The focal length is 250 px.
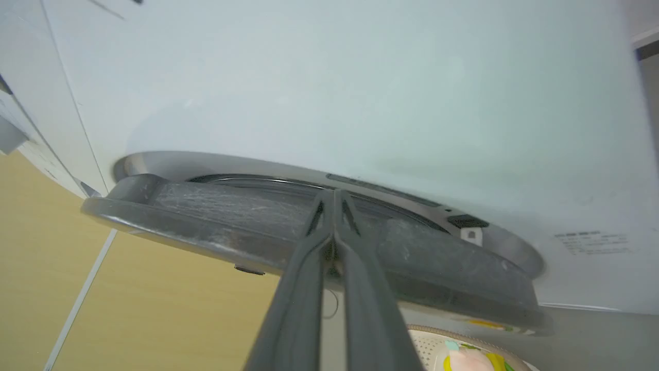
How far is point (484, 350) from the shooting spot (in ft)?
1.393

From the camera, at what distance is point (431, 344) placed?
50.9 centimetres
